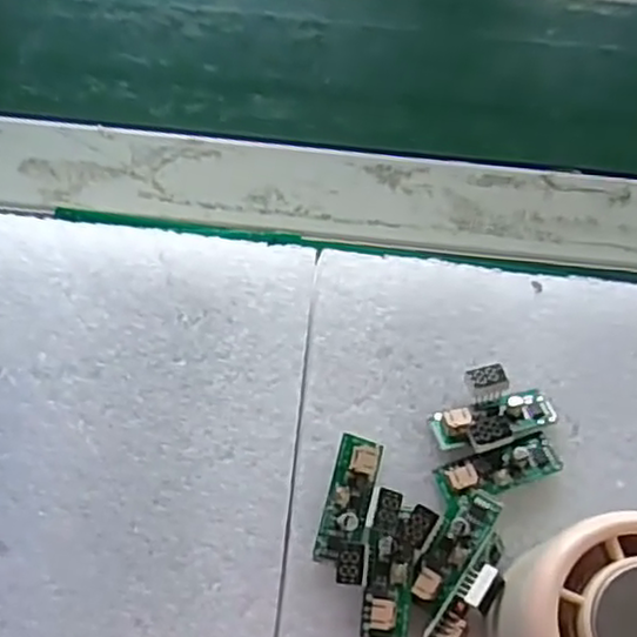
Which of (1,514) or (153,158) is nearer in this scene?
(1,514)

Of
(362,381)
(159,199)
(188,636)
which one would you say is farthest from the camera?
(159,199)

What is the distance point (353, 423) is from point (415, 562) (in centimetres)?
4.7

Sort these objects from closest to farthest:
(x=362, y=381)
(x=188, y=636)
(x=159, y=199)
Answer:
1. (x=188, y=636)
2. (x=362, y=381)
3. (x=159, y=199)

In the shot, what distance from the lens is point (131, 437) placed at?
0.812ft

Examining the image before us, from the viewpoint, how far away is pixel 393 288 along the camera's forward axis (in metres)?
0.267

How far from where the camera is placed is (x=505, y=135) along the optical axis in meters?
0.338

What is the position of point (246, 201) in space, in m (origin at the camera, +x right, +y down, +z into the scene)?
(-0.029, -0.046, 0.315)

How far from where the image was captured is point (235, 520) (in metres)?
0.240

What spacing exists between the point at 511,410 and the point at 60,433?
0.143m

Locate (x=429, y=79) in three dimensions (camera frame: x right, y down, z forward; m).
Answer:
(0.047, -0.101, 0.342)

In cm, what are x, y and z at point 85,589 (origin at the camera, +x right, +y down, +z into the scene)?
(-6.9, 8.1, 23.0)

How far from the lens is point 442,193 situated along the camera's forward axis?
320 millimetres

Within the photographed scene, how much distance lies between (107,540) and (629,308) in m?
0.187

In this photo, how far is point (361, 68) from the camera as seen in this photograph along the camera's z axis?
0.345 m

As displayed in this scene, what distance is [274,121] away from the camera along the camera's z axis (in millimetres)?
334

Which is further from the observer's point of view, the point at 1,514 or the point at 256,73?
the point at 256,73

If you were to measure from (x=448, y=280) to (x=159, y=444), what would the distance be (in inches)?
4.35

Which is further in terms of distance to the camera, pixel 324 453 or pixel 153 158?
pixel 153 158

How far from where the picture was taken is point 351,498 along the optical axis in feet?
0.781

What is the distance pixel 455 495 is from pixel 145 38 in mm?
237

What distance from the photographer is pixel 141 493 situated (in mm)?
242

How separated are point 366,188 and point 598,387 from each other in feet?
0.393
